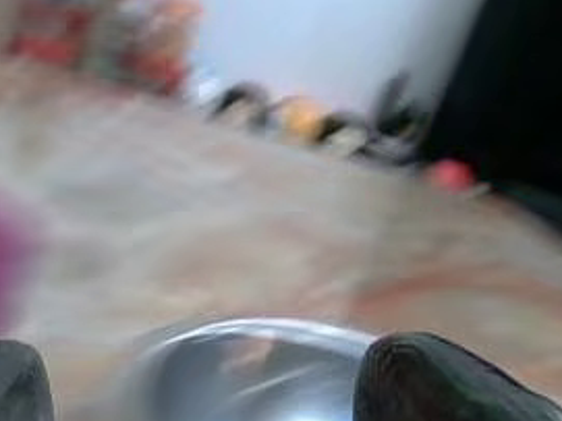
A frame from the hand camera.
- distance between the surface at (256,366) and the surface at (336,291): 24 cm
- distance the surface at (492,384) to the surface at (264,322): 21 cm
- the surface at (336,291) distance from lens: 52 cm
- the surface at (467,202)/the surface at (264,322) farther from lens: the surface at (467,202)
